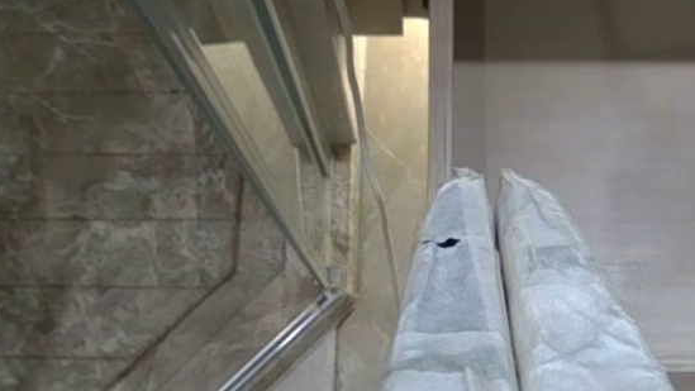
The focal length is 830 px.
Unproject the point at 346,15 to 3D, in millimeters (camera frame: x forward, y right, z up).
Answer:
(722, -2, 154)

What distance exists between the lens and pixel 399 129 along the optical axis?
933 mm

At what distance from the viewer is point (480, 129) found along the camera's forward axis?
26.64 inches

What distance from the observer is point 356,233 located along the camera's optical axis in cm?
88.1

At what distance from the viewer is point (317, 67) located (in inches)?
28.15

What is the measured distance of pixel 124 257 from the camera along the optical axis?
0.870 meters

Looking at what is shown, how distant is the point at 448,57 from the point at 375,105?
1.387ft

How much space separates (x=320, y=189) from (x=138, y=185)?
194 mm

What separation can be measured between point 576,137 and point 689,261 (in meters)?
0.137

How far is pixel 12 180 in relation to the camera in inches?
35.43

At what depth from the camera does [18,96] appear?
931 mm

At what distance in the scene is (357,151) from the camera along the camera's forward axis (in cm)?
90.2

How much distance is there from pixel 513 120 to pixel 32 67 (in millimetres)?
554

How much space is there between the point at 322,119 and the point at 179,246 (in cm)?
20.7

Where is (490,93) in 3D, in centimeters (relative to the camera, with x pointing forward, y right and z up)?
(68.6, 11.8, 8.5)

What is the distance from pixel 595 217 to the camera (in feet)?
2.161

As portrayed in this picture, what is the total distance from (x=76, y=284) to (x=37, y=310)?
0.045m

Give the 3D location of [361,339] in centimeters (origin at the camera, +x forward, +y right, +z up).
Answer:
(85.6, 1.3, -15.2)
